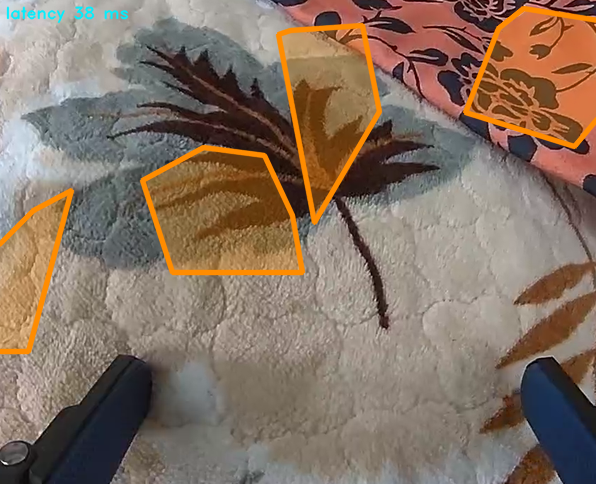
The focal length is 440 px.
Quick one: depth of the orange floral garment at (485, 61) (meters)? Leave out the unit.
0.192
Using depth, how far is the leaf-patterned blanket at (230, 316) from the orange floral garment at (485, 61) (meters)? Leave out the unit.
0.175
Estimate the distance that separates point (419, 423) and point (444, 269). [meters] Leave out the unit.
0.050
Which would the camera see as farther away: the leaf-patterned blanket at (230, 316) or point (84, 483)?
leaf-patterned blanket at (230, 316)
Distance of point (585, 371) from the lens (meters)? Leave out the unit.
0.123
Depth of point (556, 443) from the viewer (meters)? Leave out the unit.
0.081
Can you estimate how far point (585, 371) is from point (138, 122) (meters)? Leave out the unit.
0.181
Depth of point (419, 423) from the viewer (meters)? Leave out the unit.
0.109
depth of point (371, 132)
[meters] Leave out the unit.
0.159
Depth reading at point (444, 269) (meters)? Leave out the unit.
0.135
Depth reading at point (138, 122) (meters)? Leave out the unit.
0.143
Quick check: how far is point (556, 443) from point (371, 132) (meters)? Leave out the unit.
0.124
